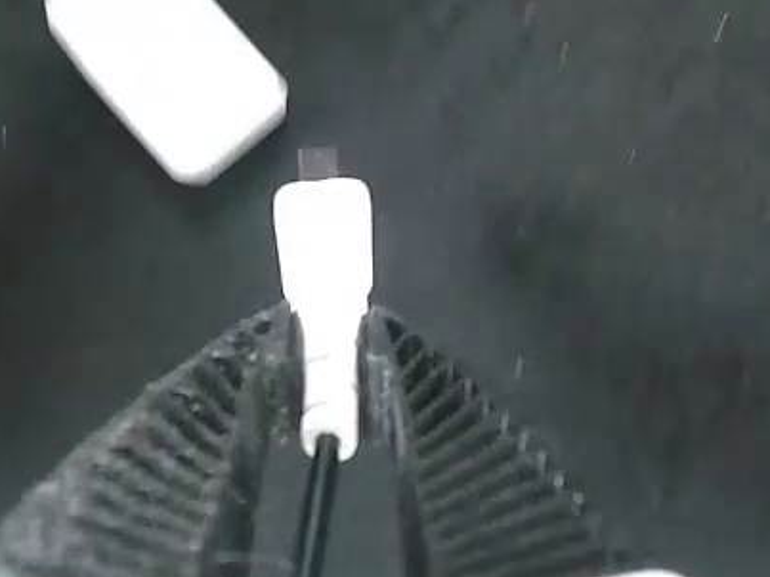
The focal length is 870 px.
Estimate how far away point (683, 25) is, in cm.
20.4
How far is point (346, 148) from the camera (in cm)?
20.7
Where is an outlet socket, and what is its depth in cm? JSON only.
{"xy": [167, 52], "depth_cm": 18.8}
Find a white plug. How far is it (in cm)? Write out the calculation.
Position in the image: (321, 247)
Edge pixels: (323, 180), (323, 434)
Span in the image = 434 - 180 = 254 px
Real span: about 3.7 cm
Distance from the camera = focal length * real span / span in the image = 870 * 3.7 / 254 = 12.7 cm
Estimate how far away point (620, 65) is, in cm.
20.5
